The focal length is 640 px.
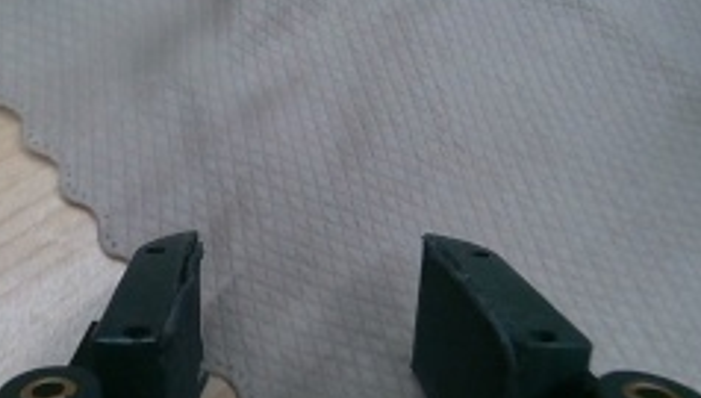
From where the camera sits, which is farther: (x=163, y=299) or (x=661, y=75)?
(x=661, y=75)

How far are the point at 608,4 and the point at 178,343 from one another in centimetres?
14.1

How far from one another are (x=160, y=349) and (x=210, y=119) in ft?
0.238

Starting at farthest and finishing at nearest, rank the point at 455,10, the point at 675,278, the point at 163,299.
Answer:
1. the point at 455,10
2. the point at 675,278
3. the point at 163,299

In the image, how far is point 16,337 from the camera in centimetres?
10.1

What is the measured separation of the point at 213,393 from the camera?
0.339ft

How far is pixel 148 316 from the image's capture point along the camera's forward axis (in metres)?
0.071

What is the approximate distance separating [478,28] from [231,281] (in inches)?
3.38

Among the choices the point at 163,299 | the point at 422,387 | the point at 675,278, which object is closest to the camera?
the point at 163,299

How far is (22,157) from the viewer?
11.8 centimetres

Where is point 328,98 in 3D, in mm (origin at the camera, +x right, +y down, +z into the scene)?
(-5, -21, 140)

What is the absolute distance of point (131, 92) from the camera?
13.1 centimetres

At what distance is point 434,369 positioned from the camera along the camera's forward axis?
0.095 meters

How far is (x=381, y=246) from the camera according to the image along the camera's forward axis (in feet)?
0.406

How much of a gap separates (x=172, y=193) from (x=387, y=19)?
0.220 feet

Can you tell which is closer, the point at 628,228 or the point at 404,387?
the point at 404,387

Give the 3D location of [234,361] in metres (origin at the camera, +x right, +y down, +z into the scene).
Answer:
(-0.020, 0.028, 0.107)

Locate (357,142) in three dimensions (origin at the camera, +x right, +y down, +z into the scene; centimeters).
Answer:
(0.1, -1.1, 13.5)

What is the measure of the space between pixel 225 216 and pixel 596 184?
0.251ft

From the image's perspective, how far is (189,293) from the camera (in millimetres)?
83

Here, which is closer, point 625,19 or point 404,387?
point 404,387

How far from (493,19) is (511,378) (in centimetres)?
10.8

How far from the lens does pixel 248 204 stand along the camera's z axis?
0.123 meters
